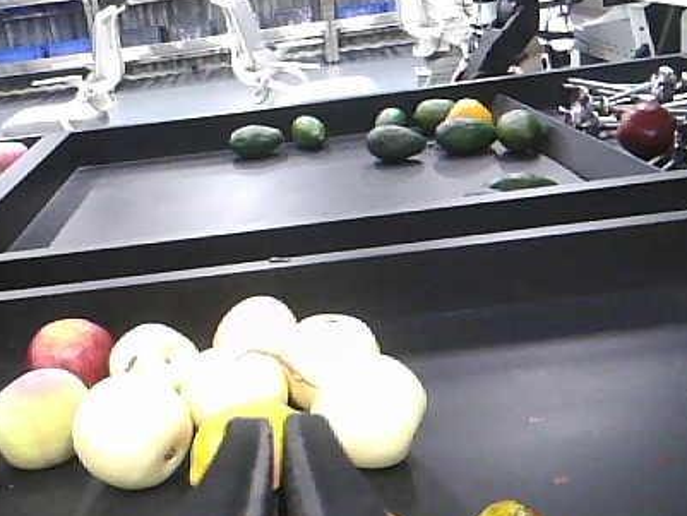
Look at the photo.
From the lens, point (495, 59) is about 2.6 m away.
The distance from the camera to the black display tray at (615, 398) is 0.7 m.
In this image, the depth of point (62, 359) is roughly 0.7 m.
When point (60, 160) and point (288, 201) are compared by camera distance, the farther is point (60, 160).
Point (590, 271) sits 0.9 m from the camera.
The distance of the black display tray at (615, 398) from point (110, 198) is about 0.9 m.
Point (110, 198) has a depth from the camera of 1.4 m.
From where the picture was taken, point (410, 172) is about 1.3 m away.
